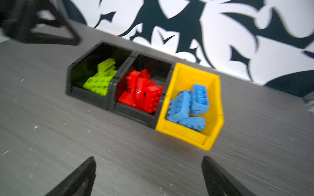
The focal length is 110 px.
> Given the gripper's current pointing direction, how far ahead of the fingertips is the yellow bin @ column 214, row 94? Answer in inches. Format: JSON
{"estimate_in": 6.8}
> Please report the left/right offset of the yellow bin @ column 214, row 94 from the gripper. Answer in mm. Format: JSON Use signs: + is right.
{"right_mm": 143}
